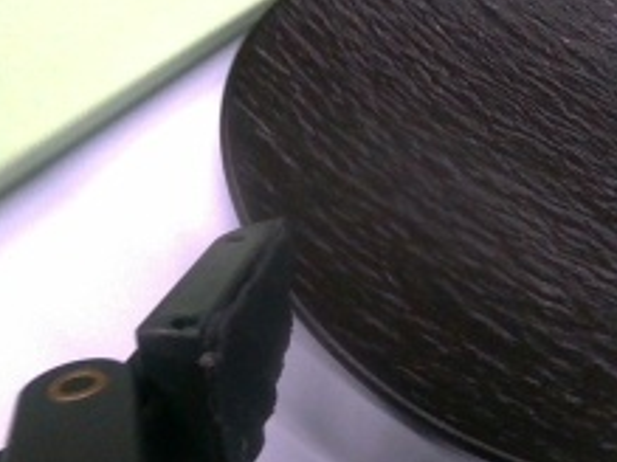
- the depth at the spot at x=71, y=246? (Unit: centimeters)
- I'd say 17.1 centimeters.
- Locate a dark plate and estimate the distance from the camera (centimeters). Not visible? Then just say "NOT_FOUND".
- x=542, y=181, 18.7 centimeters
- Which lies at a shorter distance from the camera: the spot at x=593, y=325 or the spot at x=100, y=97?
- the spot at x=593, y=325
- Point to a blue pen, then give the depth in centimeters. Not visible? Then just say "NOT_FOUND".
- NOT_FOUND
